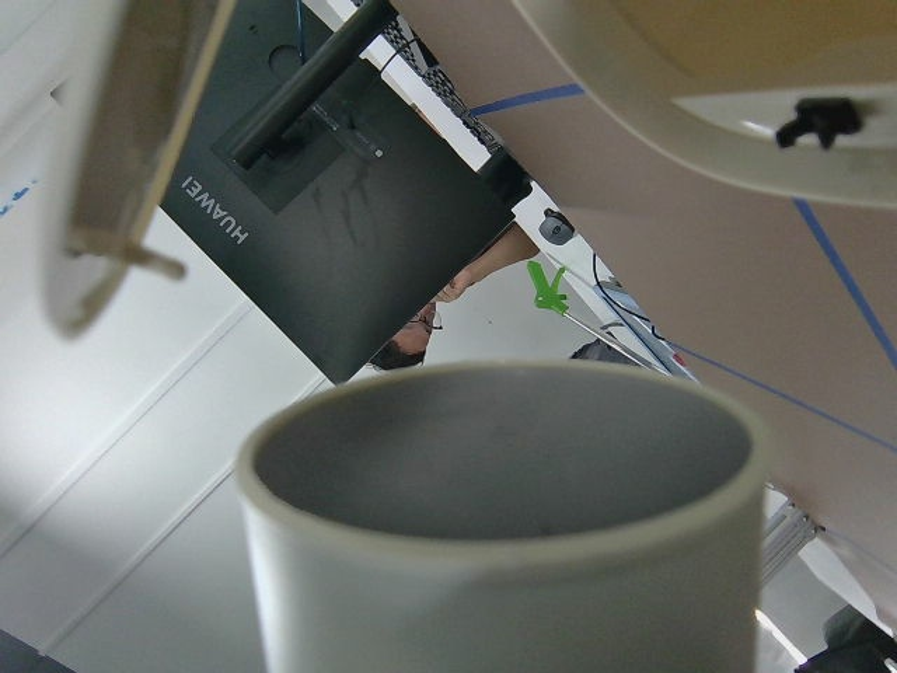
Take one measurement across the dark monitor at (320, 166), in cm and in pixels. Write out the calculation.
Real size ≈ 30.9 cm
Opposite edges: (219, 265), (394, 94)
Size in pixels = √((394 − 219)² + (265 − 94)²) = 245 px
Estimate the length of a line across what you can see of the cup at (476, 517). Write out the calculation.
Real size ≈ 7.1 cm
Opposite edges: (245, 517), (760, 517)
Size in pixels = 760 − 245 = 515 px
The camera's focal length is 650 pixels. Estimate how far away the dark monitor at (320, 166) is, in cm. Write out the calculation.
Depth = focal length × real size / size in pixels = 650 × 30.9 / 245 = 82.0 cm
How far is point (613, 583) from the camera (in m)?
0.073
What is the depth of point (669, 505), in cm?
12.9
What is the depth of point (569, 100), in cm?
53.0
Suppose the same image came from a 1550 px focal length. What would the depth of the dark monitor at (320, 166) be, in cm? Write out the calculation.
Depth = focal length × real size / size in pixels = 1550 × 30.9 / 245 = 195.5 cm
